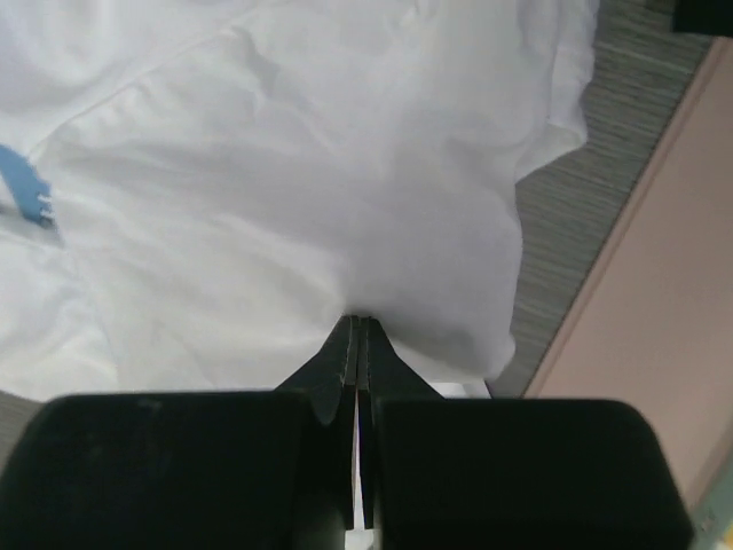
At what distance from the camera does the spot at 302,316 appear, in centimetres? Digits only.

15.9

At what distance from the camera does the spot at 335,315 appear, in centimetres? Digits only.

15.4

At what distance from the camera does the spot at 694,301 appear, in centimetres? Digits only.

16.0

At what distance from the camera does the spot at 404,292 appear, in centimetres? Digits only.

15.0

At what distance from the camera does the spot at 209,441 appear, in centimetres? Digits only.

3.2

At what distance from the camera does the spot at 265,512 appear, in centimetres? Digits only.

3.1

So how far is the spot at 265,512 from the spot at 302,316, in centimetres? Digits only.

12.9

